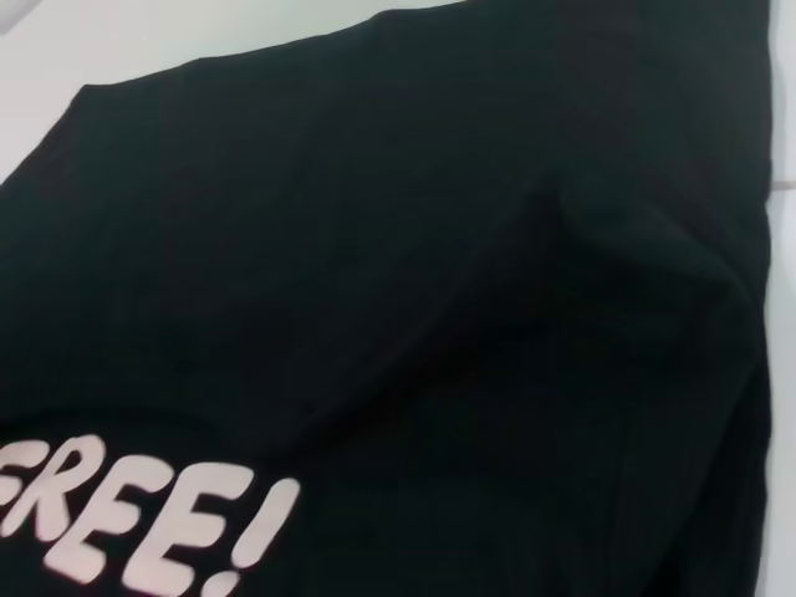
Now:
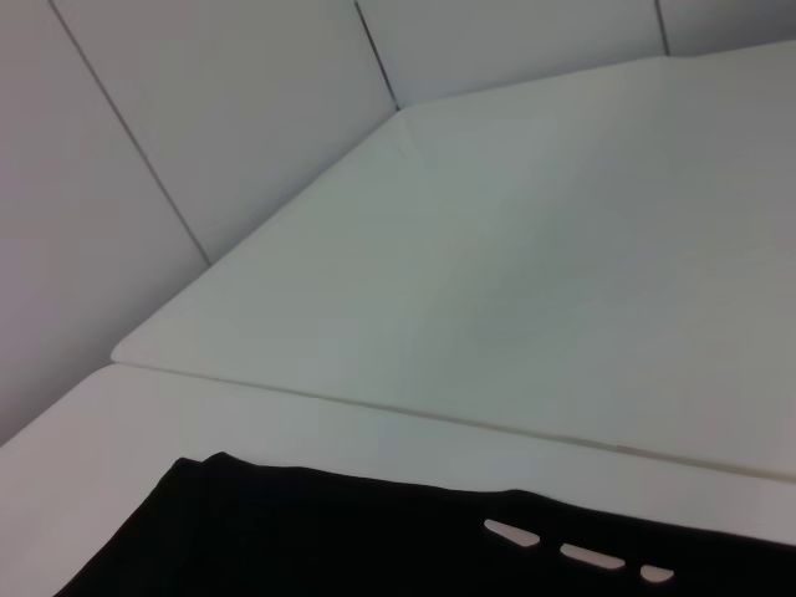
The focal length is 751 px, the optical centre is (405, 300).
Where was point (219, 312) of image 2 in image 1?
out of view
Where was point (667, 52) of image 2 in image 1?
out of view
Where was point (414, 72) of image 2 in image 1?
out of view
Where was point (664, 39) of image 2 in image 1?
out of view
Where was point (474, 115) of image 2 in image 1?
out of view
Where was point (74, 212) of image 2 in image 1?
out of view
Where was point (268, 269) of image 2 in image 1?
out of view
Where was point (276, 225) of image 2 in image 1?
out of view
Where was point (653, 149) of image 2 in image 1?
out of view
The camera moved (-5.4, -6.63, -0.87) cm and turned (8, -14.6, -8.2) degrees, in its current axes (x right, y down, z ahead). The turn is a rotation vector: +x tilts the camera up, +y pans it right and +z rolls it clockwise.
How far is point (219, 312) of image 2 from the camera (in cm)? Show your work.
Same point in image 1: out of view, so can't triangulate
Depth by eye ≈ 78.8 cm
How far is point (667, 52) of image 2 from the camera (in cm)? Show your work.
Same point in image 1: out of view, so can't triangulate
Depth by eye ≈ 88.4 cm
